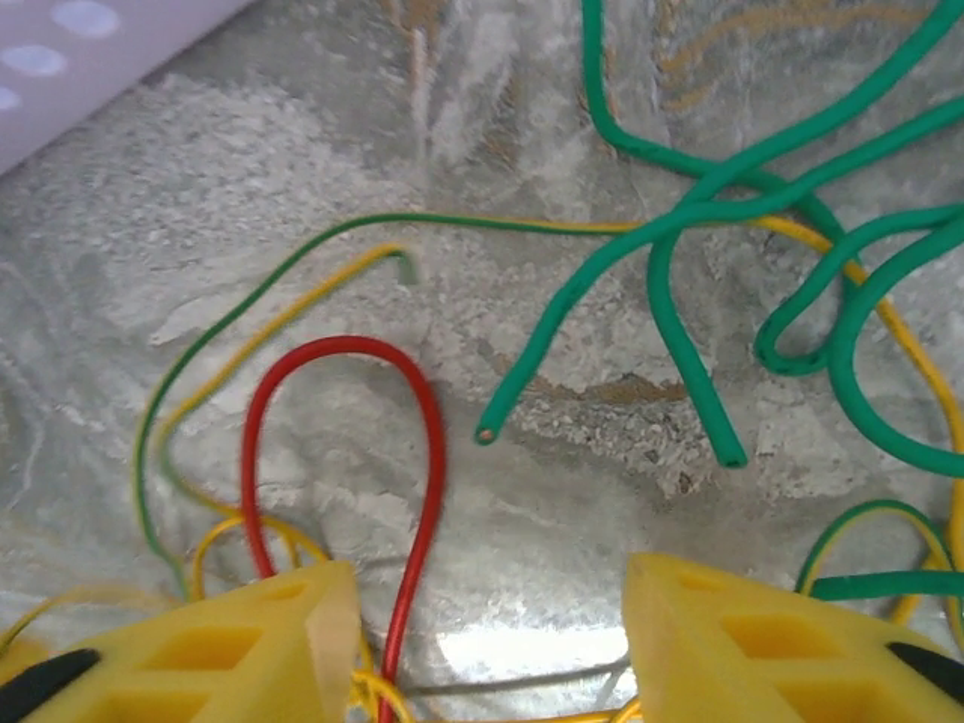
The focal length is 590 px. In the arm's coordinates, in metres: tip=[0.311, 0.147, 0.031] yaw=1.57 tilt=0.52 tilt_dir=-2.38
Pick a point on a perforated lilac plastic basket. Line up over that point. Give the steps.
Perforated lilac plastic basket: pixel (71, 53)
Going straight down, the gripper lands at: (523, 546)
Error right in the image: about -0.077 m
Error up in the image: about 0.092 m
Image right, in the arm's axes = (cos(yaw), sin(yaw)) = (cos(1.57), sin(1.57)) = (0.001, 1.000)
Image up, in the arm's axes = (-sin(yaw), cos(yaw)) = (-1.000, 0.001)
Move = error right * image right + error up * image up = -0.077 * (0.001, 1.000) + 0.092 * (-1.000, 0.001) = (-0.092, -0.077) m
Target = tip + move = (0.311, 0.147) + (-0.092, -0.077) = (0.219, 0.070) m
Length of the move = sqrt((-0.092)^2 + (-0.077)^2) = 0.120 m
Lined up already (within 0.02 m)? 0.120 >= 0.02, so no
